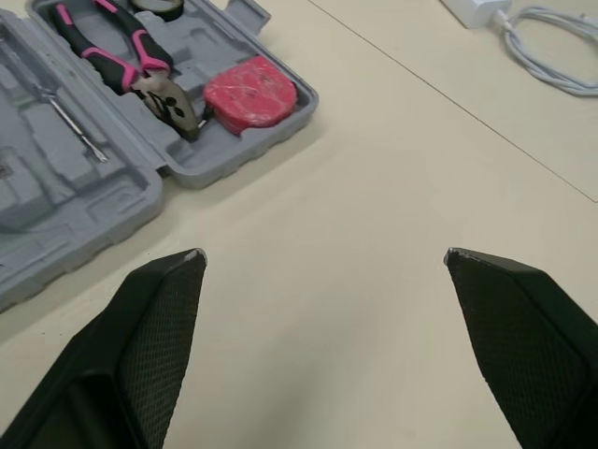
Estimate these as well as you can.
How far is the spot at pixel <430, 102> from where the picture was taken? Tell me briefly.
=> About 12.1 inches.
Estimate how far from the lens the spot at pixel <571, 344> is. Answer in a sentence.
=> It's about 2.3 inches away.
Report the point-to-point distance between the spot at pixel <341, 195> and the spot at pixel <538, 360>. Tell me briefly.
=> Just about 7.1 inches.
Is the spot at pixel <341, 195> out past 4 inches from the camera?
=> Yes.
